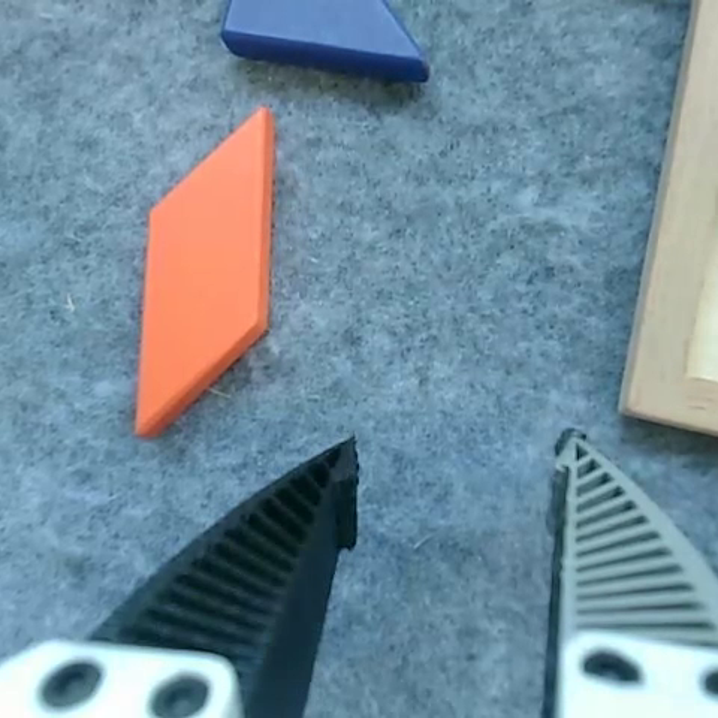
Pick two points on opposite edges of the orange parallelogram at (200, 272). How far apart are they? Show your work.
True size ≈ 2.6 cm
Edges: (145, 268), (269, 277)
Size in pixels = √((269 - 145)² + (277 - 268)²) = 124 px
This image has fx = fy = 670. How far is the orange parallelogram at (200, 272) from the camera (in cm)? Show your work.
Distance from the camera = focal length × true size / size in pixels = 670 × 2.6 / 124 = 14.0 cm
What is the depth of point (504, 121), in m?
0.15
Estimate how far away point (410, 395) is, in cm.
13.9
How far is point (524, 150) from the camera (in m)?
0.14
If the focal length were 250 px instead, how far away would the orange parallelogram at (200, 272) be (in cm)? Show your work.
Distance from the camera = focal length × true size / size in pixels = 250 × 2.6 / 124 = 5.2 cm
